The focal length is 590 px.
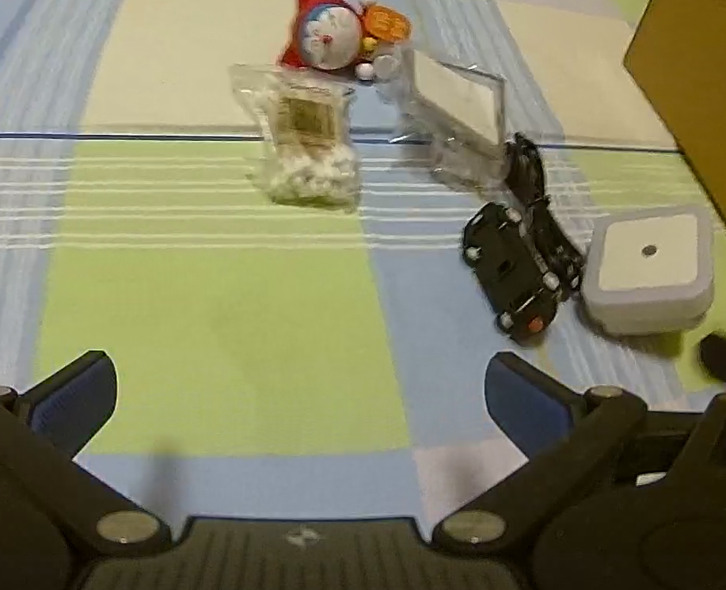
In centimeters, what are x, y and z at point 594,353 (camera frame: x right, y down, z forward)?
(11.2, 3.1, 27.1)

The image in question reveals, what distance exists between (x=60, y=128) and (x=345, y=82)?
171 millimetres

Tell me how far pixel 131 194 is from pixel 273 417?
132mm

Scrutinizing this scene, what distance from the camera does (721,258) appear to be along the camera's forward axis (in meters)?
0.327

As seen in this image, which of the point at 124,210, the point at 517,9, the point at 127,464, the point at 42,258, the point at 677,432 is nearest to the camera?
the point at 677,432

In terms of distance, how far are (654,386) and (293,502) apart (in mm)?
180

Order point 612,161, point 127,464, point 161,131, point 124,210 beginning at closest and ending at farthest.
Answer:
point 127,464, point 124,210, point 161,131, point 612,161

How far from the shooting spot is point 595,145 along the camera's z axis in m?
0.362

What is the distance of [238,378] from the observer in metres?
0.231

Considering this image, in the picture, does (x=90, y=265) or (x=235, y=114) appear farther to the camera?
(x=235, y=114)

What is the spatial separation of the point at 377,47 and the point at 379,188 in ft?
0.317

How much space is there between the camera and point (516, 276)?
0.859 feet

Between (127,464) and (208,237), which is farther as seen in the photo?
(208,237)

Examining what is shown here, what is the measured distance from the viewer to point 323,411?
0.758 ft

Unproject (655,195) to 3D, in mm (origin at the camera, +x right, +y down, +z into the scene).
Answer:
(192, -59, 349)

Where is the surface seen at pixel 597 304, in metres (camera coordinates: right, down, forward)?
(0.109, 0.007, 0.260)

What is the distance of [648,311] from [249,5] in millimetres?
323

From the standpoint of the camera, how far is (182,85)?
31.6 centimetres

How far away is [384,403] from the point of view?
0.782ft

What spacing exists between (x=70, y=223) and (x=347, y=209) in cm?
13.6

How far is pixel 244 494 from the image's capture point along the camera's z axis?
8.10 inches

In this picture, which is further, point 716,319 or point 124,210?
point 716,319

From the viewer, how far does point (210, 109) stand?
1.019ft
